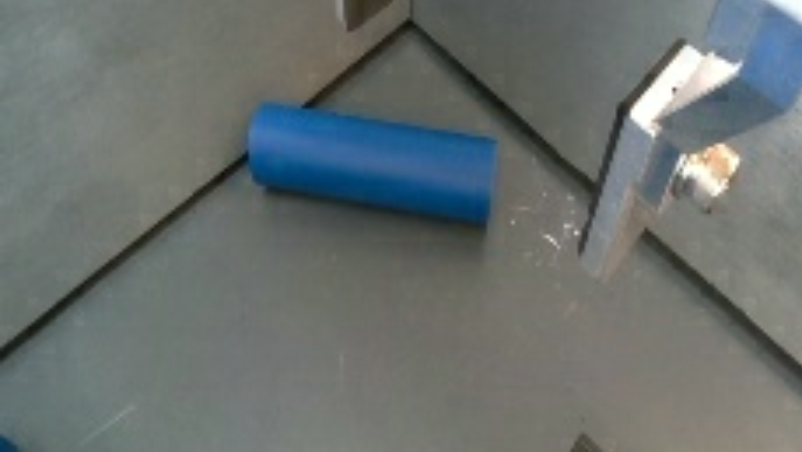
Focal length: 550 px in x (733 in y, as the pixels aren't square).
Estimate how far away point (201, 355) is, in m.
0.31
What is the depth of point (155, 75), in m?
0.33
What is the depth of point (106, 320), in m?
0.32
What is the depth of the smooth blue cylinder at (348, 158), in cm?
33.0
